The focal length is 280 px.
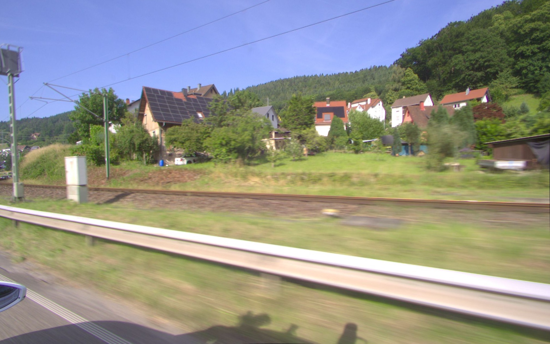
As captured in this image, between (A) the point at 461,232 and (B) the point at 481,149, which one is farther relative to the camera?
(B) the point at 481,149

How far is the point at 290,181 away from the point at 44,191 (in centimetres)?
1424

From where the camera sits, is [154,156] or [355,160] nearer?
[355,160]

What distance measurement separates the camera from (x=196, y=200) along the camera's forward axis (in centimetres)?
963

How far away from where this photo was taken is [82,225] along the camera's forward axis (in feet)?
17.1

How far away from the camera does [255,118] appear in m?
28.0

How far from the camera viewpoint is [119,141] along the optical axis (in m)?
34.6

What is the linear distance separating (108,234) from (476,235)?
236 inches

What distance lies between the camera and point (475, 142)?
2927cm

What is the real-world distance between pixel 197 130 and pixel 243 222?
25873 millimetres

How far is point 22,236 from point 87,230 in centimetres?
269

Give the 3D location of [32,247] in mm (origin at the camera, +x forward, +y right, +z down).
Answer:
(5648, -4880, 1355)

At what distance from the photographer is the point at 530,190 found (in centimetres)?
1082

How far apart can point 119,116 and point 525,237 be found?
2107 inches

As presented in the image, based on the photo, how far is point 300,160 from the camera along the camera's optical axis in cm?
3053

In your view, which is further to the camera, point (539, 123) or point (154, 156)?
point (154, 156)

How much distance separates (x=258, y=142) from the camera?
87.6 feet

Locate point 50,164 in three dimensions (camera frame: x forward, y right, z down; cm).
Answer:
(4583, -3663, -199)

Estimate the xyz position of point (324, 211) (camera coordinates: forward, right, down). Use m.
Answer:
(7.13, 1.26, 0.84)

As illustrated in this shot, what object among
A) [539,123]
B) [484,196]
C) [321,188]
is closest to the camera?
[484,196]

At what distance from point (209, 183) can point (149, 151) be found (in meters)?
17.6

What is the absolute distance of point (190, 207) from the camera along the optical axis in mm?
9170

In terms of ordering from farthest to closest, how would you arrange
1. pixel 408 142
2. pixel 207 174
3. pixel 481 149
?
pixel 408 142
pixel 481 149
pixel 207 174
